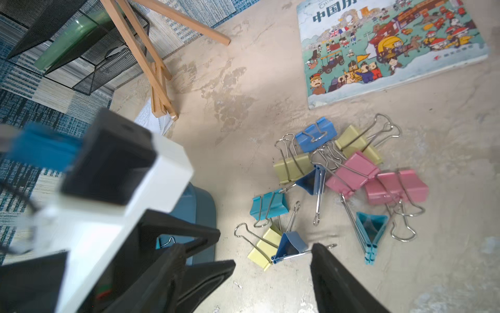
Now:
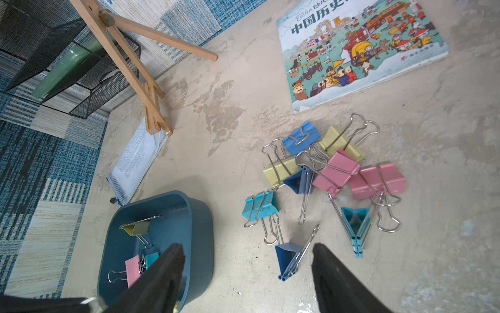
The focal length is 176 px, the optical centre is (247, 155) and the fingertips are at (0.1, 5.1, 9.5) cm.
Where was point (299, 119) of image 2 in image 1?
[315, 114]
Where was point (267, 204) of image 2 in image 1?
[276, 203]
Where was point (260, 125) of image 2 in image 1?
[272, 117]
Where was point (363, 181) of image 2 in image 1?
[381, 186]
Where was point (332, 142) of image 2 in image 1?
[350, 142]
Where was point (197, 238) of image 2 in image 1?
[200, 227]
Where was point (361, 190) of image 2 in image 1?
[377, 196]
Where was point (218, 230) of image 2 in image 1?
[221, 221]
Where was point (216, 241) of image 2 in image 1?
[219, 232]
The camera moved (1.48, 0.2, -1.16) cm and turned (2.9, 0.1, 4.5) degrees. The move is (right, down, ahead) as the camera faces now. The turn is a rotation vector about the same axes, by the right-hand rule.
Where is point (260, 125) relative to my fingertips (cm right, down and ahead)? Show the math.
In image 1: (272, 117)
Lens distortion: small
Without the rotation = (272, 117) rotated by (-2.9, -0.1, -4.5) degrees = (269, 124)
Shift in x = 269 - 260 = 9 px, too small to triangulate
Depth ~ 33.1 cm
Right of the camera ~ 2.5 cm
Down from the camera ~ -5.2 cm
Offset = (right, down, depth) - fingertips = (2.5, -5.2, 33.1) - (0.1, 5.1, 9.5) = (2.4, -10.3, 23.6) cm
Between the fingers? no
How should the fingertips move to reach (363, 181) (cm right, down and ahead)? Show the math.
In image 1: (381, 186)
Lens distortion: small
Without the rotation = (381, 186) rotated by (-2.9, -0.1, -4.5) degrees = (384, 184)
Shift in x = 384 - 363 = 21 px
Pixels from centre = 384 - 247 = 137 px
Depth = (focal length * move right - pixels from centre * move ahead) / shift = (176 * 1.48 - 137 * (-1.16)) / 21 = (260.48 - (-158.92)) / 21 = 419.4 / 21 = 20.0 cm
Right of the camera ~ 13.3 cm
Down from the camera ~ 2.8 cm
Offset = (right, down, depth) - fingertips = (13.3, 2.8, 20.0) - (0.1, 5.1, 9.5) = (13.2, -2.3, 10.5) cm
Between the fingers? no
